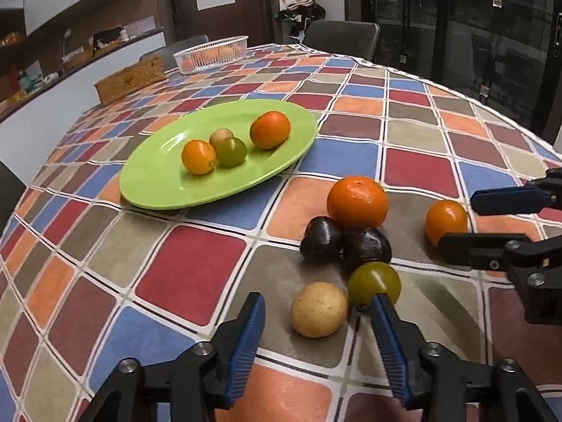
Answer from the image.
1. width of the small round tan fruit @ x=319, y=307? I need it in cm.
3 cm.
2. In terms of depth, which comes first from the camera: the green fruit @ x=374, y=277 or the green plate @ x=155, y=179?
The green fruit.
